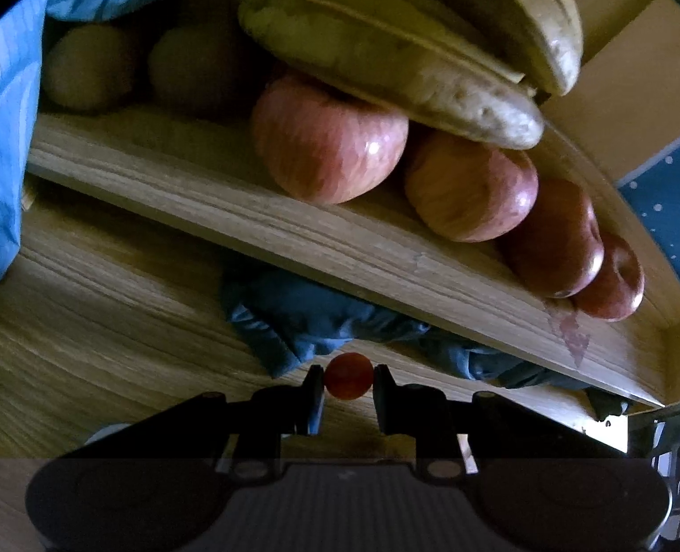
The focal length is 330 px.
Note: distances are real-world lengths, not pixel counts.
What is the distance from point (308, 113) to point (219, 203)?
0.184 ft

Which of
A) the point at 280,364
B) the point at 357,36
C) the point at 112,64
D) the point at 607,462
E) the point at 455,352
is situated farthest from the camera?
the point at 455,352

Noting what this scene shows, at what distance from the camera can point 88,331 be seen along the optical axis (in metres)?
0.14

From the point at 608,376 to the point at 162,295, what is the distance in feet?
1.10

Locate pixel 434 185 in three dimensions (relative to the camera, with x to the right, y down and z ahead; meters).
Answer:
(0.042, -0.041, 0.140)

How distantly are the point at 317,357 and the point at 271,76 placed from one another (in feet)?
0.50

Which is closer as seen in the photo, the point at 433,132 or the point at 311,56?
the point at 311,56

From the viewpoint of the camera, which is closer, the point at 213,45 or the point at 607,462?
the point at 607,462

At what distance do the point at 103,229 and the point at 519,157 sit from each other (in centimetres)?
24.1

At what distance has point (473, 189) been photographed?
13.0cm

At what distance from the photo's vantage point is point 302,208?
5.73 inches

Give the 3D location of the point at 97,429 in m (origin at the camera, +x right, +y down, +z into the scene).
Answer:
(-0.131, 0.080, 0.126)

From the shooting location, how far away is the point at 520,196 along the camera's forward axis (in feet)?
0.42

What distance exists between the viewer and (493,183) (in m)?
0.13

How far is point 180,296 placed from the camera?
17.5 centimetres

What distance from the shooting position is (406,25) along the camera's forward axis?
85mm

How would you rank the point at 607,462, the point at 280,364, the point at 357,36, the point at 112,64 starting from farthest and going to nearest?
1. the point at 280,364
2. the point at 112,64
3. the point at 357,36
4. the point at 607,462

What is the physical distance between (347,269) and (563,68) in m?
0.13

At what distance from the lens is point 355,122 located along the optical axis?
10.5 centimetres

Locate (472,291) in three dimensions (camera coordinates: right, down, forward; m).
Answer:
(0.071, 0.008, 0.165)

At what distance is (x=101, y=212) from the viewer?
17.2 cm

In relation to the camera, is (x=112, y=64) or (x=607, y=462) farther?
(x=112, y=64)

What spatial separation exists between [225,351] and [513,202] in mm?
165
